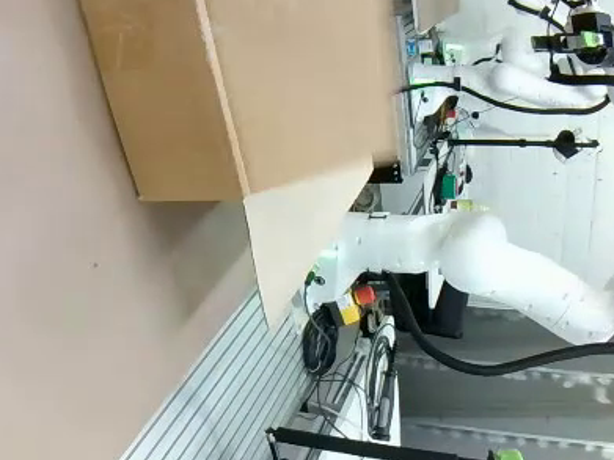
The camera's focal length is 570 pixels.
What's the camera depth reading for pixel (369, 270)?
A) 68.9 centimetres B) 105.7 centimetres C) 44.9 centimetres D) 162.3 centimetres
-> B
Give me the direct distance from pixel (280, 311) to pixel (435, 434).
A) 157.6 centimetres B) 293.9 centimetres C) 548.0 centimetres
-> B
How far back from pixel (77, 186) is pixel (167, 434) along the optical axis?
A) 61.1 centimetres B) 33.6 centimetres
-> B
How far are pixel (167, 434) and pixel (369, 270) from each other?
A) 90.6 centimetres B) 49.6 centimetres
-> B
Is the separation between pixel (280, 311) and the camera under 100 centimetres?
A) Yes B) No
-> A
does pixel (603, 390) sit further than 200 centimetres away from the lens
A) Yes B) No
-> A
